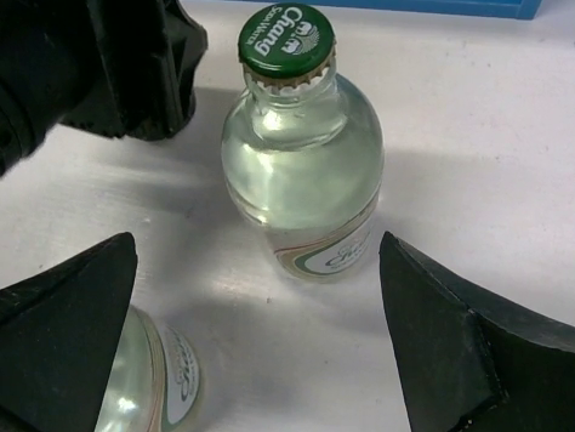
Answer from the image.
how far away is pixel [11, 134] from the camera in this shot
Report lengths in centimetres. 16.6
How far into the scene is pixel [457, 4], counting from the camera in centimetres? 32.9
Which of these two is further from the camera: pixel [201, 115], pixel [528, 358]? pixel [201, 115]
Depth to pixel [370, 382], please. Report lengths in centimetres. 25.3
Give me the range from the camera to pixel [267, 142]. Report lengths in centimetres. 15.9
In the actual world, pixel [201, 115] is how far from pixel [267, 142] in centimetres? 18.0
